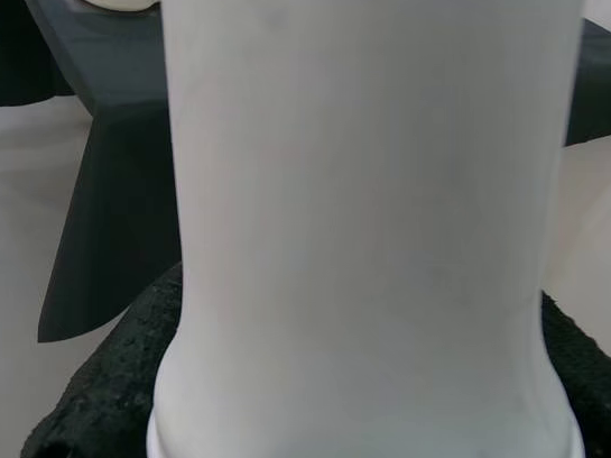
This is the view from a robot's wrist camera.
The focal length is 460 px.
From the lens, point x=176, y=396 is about 2.3 in away.
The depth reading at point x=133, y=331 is 2.6 in.
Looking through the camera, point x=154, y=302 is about 2.9 in away.
